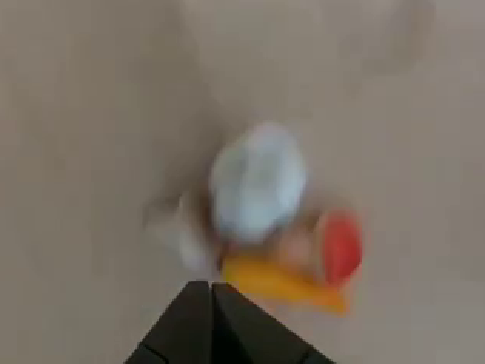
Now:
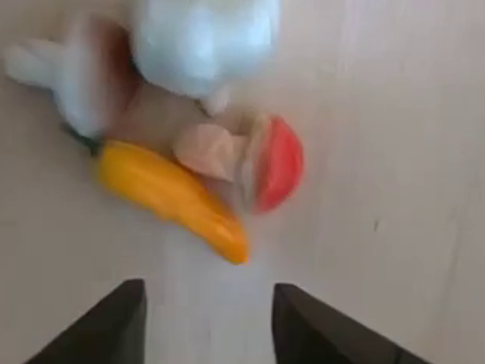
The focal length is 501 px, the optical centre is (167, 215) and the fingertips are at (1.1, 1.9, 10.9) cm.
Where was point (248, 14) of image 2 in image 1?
[277, 185]
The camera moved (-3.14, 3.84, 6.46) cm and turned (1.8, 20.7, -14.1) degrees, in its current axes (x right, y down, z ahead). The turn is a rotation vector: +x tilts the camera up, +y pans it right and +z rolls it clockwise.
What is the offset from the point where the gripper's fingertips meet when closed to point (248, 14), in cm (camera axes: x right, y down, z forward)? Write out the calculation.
In image 1: (277, 185)
Lens distortion: small
With the camera's turn undone = (277, 185) rotated by (-1.8, -20.7, 14.1) degrees = (98, 206)
Shift in y = 206 - 14 = 192 px
Pixels from centre = 206 - 215 = -9 px
Depth = (focal length × move down - pixels from centre × move ahead) / shift = (501 × 3.84 - (-9) × 6.46) / 192 = (1923.84 - (-58.14)) / 192 = 1981.98 / 192 = 10.3 cm
Right of the camera = (x - centre x) × depth / focal length = (248 - 167) × 10.3 / 501 = 1.7 cm
Down from the camera = (y - centre y) × depth / focal length = (14 - 215) × 10.3 / 501 = -4.1 cm
Offset = (right, down, depth) - fingertips = (1.7, -4.1, 10.3) - (1.1, 1.9, 10.9) = (0.6, -6.0, -0.6) cm
Would closing now pinch that exact spot? no
